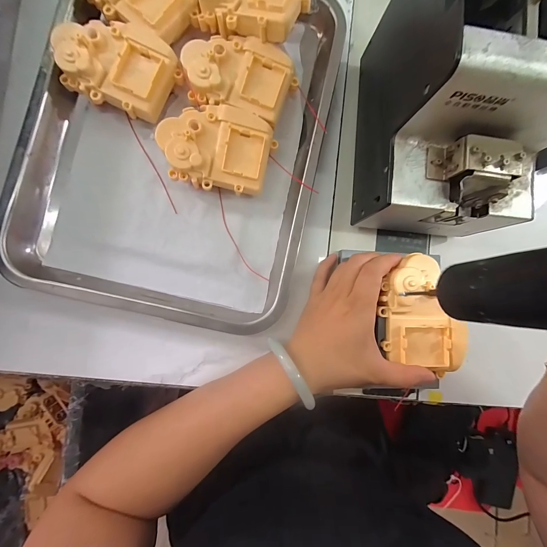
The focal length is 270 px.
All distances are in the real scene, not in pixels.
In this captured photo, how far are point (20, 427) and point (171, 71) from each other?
611 millimetres

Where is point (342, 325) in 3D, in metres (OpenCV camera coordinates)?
(0.056, 0.042, 0.217)

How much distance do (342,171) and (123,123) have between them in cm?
22.2

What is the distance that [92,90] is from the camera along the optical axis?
23.3cm

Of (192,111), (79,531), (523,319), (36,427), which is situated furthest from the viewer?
(36,427)

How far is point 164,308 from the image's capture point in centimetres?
24.1

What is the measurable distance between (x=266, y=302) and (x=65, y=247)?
0.634 ft

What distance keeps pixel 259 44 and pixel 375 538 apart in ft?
1.314

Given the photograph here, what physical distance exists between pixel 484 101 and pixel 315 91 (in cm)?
15.6

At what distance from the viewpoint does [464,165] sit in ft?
0.629

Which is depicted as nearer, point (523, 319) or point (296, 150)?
point (523, 319)

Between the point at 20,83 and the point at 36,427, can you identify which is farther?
the point at 36,427

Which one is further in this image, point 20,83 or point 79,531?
point 20,83

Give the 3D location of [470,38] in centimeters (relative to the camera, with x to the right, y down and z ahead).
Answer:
(10.5, -12.6, 14.4)

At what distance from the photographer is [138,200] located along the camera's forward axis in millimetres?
261

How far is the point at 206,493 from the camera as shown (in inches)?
8.71

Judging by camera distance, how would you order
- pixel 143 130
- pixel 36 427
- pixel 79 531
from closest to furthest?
1. pixel 79 531
2. pixel 143 130
3. pixel 36 427

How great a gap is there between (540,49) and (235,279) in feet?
0.827

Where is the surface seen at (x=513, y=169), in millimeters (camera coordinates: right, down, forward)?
(171, -74, 192)

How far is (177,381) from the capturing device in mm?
256

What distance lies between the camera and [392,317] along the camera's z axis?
0.223 m

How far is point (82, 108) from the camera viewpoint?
258 millimetres

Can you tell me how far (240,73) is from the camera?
24.8cm
